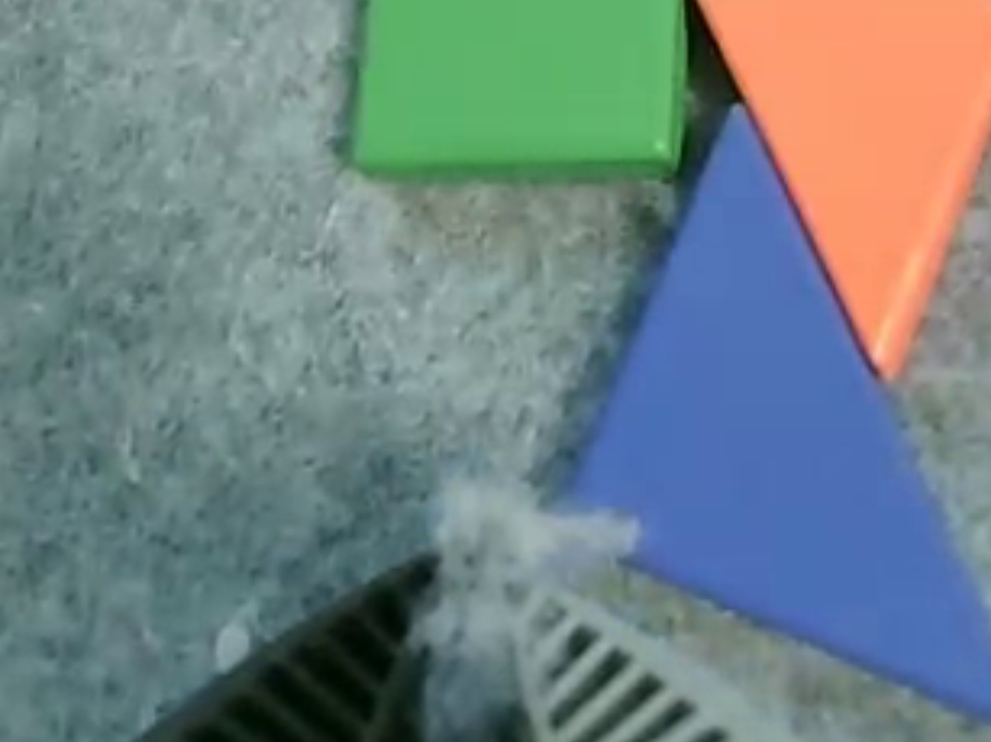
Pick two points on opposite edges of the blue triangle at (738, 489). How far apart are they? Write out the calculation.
Actual size ≈ 2.7 cm
Edge pixels: (639, 539), (893, 412)
Apparent size = √((893 - 639)² + (539 - 412)²) = 284 px
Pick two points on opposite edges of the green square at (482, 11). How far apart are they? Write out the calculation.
Actual size ≈ 3.6 cm
Edge pixels: (369, 11), (682, 11)
Apparent size = 682 - 369 = 313 px
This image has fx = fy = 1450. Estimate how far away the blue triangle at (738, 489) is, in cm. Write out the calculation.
Depth = focal length · actual size / apparent size = 1450 · 2.7 / 284 = 13.8 cm
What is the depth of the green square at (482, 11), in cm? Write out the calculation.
Depth = focal length · actual size / apparent size = 1450 · 3.6 / 313 = 16.7 cm
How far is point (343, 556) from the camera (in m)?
0.16
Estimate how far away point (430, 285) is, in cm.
16.4
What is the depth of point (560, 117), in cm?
15.3
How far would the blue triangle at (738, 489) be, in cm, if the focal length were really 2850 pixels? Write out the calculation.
Depth = focal length · actual size / apparent size = 2850 · 2.7 / 284 = 27.1 cm
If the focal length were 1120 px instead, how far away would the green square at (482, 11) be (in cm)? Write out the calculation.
Depth = focal length · actual size / apparent size = 1120 · 3.6 / 313 = 12.9 cm
